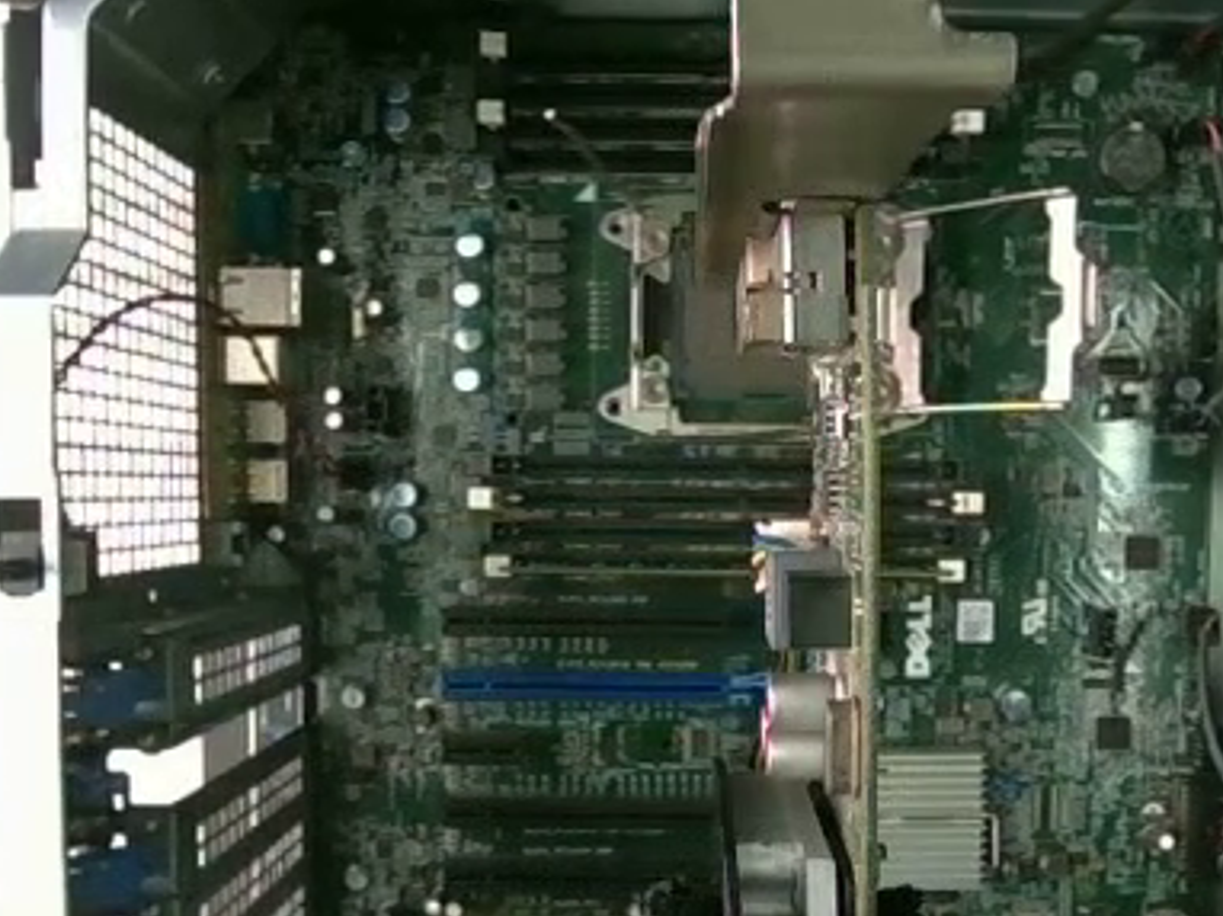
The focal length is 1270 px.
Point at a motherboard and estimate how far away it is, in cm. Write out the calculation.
Location: (552, 504)
Edge pixels: (273, 533), (1205, 533)
Size in the image = 1205 − 273 = 932 px
True size ≈ 29.6 cm
Distance = focal length × true size ÷ size in the image = 1270 × 29.6 ÷ 932 = 40.3 cm
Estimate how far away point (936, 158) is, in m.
0.392
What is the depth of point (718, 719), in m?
0.403
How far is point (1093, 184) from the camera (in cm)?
39.5
